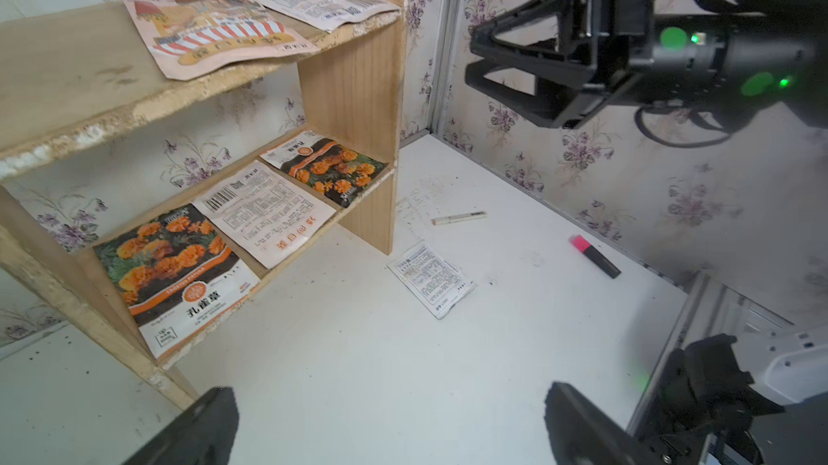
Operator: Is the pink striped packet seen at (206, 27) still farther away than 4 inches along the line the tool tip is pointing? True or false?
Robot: True.
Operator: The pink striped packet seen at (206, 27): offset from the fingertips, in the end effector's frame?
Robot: 6.2 inches left; 3.9 inches up; 10.0 inches forward.
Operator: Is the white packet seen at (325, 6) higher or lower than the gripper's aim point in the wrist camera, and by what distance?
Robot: 4.7 inches up.
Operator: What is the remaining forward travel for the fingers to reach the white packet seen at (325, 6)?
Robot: Around 12.5 inches.
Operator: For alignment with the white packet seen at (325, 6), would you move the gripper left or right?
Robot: Left.
